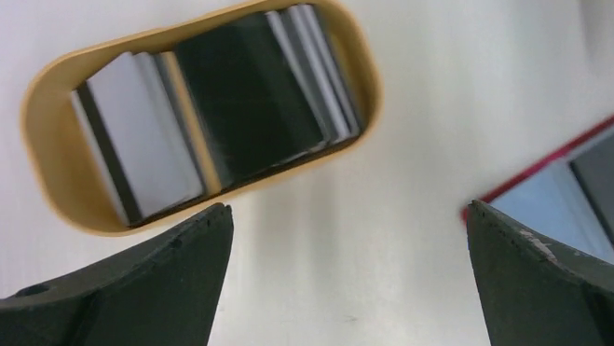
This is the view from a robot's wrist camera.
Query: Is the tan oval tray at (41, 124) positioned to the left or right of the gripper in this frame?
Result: left
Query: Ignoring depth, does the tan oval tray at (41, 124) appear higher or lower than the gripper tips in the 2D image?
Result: higher
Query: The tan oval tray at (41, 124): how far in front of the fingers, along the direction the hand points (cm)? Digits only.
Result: 7.3
